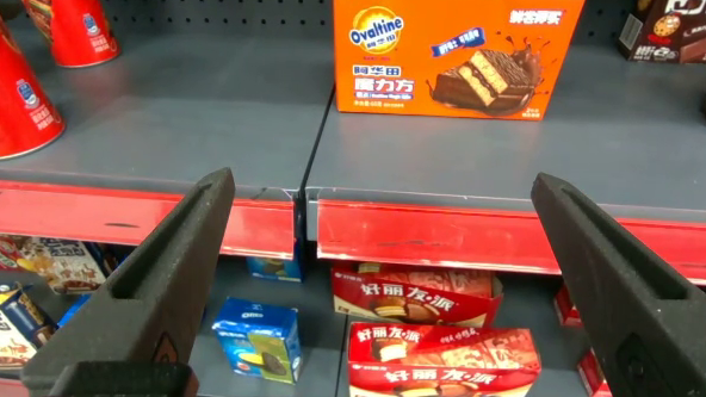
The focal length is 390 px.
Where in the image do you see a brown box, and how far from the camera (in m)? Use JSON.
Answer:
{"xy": [682, 23], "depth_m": 0.366}

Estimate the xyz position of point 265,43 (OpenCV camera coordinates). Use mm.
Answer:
(-100, -177, 447)

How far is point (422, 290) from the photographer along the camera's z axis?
21.24 inches

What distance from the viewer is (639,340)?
75mm

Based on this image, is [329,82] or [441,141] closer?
[441,141]

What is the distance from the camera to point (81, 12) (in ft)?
1.27

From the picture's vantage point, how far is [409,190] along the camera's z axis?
0.25 metres

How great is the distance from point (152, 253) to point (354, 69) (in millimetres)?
243

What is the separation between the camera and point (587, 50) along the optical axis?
0.41 m

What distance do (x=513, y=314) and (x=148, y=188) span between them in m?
0.55

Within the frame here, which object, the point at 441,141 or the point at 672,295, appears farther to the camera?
the point at 441,141

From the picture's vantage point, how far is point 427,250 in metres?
0.25

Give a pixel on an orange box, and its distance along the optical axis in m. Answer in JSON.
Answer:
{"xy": [457, 45], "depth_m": 0.278}

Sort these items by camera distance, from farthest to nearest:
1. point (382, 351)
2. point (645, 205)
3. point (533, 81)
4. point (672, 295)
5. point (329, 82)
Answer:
point (382, 351) > point (329, 82) > point (533, 81) > point (645, 205) > point (672, 295)

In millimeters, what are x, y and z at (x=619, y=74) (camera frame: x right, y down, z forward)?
(259, -121, 374)

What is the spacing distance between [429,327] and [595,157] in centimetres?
29.6

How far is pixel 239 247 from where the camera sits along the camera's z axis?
10.51 inches

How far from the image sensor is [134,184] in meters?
0.27

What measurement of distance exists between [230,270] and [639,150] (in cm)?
59.7
